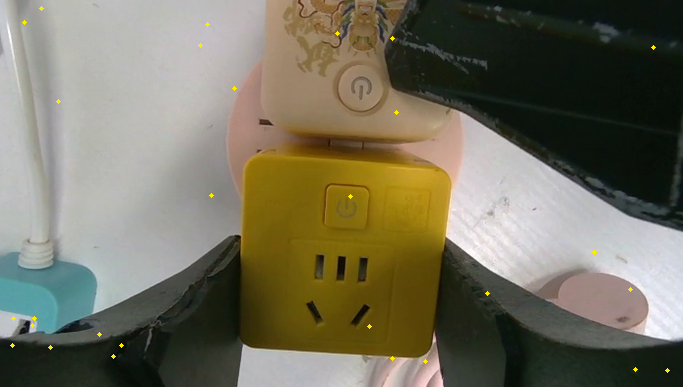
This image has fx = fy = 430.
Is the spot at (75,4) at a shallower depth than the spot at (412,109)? Nope.
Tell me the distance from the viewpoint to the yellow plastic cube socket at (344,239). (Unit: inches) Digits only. 4.8
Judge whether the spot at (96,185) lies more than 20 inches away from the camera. Nope.
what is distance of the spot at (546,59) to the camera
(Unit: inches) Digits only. 2.8
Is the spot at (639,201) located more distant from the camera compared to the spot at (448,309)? Nope.
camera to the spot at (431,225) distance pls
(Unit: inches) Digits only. 4.8
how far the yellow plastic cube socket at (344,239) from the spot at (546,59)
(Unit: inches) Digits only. 2.7
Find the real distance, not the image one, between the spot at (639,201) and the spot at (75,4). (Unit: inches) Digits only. 9.2
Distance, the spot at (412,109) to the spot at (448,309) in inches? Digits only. 2.2
